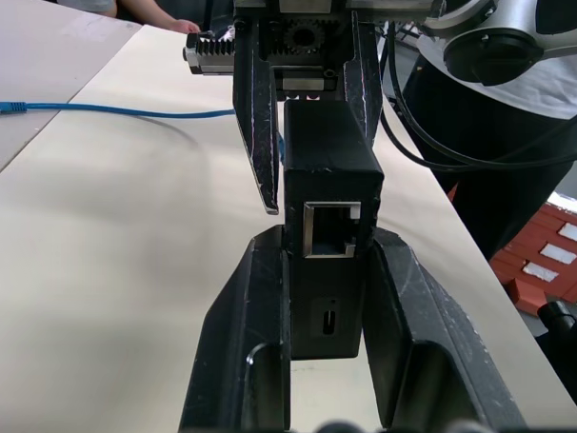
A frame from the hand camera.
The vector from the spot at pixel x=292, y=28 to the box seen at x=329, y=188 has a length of 3.3 inches.
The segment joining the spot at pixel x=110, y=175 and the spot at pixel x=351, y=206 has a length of 10.5 inches.
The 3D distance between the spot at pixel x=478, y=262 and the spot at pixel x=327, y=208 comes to 11.2 inches.
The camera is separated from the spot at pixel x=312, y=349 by 3.7 inches.
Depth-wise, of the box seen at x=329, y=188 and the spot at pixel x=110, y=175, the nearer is the box seen at x=329, y=188.
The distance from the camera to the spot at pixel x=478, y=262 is 12.5 inches.
